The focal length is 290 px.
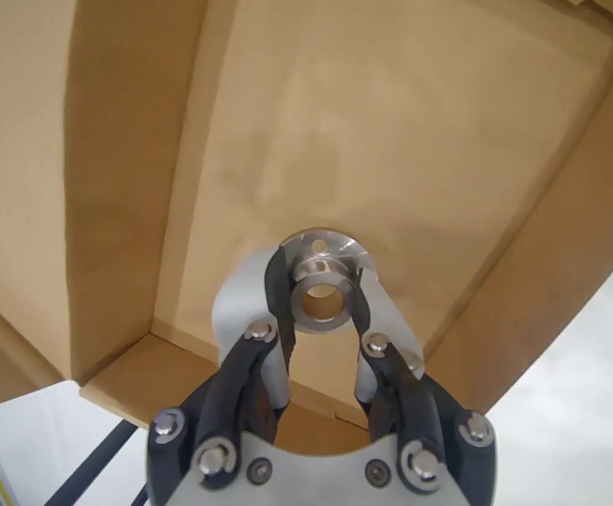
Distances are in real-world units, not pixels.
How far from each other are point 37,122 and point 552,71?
8.99 inches

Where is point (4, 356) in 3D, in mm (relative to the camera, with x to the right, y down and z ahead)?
(-177, 60, 148)

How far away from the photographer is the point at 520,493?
210 millimetres

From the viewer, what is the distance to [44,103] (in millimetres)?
108

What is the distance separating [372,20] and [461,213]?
0.10m

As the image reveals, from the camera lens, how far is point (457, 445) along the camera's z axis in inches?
2.56

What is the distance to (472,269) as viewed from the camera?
163mm

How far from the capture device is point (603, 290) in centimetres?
15.0

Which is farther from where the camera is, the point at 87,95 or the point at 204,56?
the point at 204,56

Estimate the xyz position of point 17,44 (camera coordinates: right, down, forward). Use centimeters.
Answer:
(-11.7, -8.5, 10.7)

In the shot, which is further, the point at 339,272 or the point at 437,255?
the point at 437,255

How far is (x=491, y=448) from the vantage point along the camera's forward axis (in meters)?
0.06

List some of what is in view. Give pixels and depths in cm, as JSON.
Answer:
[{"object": "silver flanged bushing", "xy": [318, 303], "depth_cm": 13.9}]

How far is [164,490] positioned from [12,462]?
2.82m

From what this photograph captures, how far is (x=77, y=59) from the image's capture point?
0.343 ft

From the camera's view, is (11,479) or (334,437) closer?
(334,437)

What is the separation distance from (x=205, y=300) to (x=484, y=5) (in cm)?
22.3

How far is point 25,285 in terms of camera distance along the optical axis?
0.15 metres
